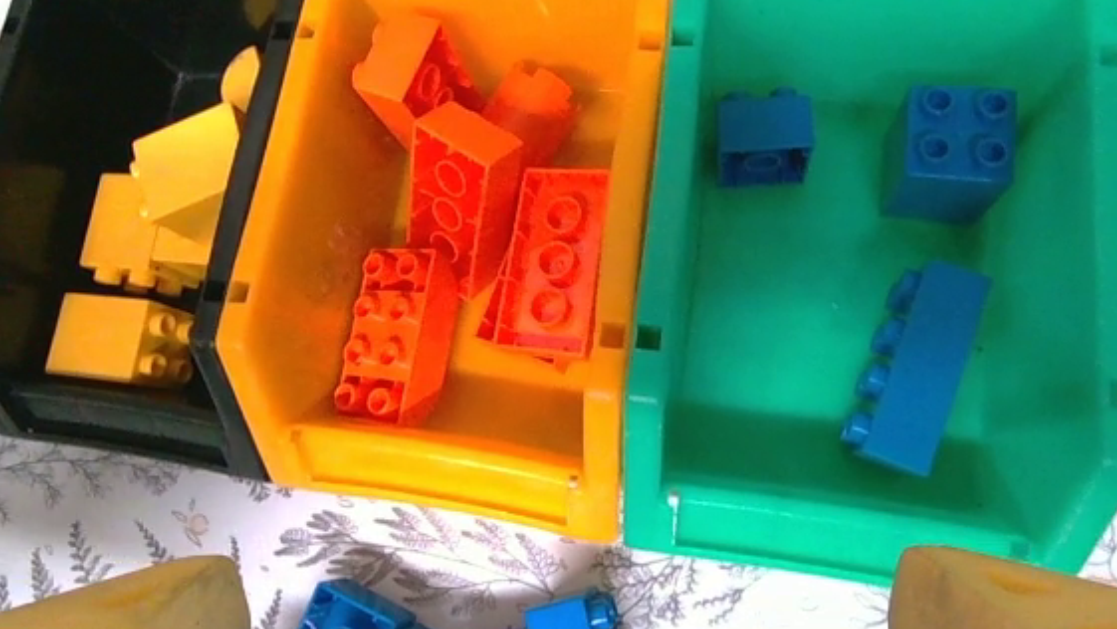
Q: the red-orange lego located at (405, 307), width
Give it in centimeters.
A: Around 3.6 centimeters, I'd say.
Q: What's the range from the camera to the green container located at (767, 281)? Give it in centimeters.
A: Somewhere near 27.7 centimeters.
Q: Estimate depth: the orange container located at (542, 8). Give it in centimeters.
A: Roughly 25.8 centimeters.
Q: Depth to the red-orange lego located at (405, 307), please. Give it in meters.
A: Estimated at 0.269 meters.
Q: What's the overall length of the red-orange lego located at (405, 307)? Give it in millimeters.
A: It's 60 millimeters long.
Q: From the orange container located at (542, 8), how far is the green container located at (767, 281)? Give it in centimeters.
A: Best guess: 12.2 centimeters.
